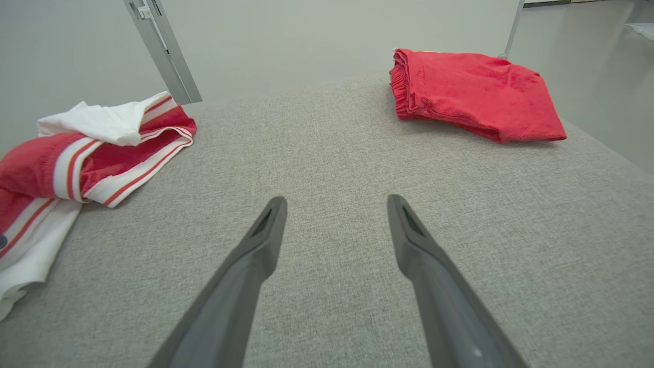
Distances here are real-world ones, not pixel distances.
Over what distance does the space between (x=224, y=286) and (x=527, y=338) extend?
15.9cm

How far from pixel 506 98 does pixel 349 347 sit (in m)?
0.280

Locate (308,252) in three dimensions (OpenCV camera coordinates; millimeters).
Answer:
(-12, 46, 172)

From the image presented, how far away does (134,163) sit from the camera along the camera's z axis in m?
0.243

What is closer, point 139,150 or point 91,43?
point 139,150

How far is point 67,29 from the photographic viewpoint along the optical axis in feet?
1.803

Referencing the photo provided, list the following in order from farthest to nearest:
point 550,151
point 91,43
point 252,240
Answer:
point 91,43
point 550,151
point 252,240

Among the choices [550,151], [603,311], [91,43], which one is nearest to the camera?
[603,311]

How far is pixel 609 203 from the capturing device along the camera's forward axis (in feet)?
0.594

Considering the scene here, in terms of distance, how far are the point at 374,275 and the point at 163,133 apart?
26.9cm

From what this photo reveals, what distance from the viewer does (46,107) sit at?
2.117 feet

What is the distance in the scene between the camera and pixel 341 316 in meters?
0.145

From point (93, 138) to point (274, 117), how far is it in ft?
0.588

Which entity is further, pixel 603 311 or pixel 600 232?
pixel 600 232

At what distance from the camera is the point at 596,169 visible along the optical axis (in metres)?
0.207

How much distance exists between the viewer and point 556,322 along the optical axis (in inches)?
5.24

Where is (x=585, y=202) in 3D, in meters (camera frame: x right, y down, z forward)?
(0.197, 0.013, 0.183)

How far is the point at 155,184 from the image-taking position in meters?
0.234

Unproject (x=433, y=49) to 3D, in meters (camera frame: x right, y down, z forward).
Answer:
(0.324, -0.411, 0.749)

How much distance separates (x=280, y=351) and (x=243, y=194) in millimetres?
122

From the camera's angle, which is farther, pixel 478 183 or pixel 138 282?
pixel 478 183

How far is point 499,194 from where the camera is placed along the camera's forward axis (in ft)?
0.637

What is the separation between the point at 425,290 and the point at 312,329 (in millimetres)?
94
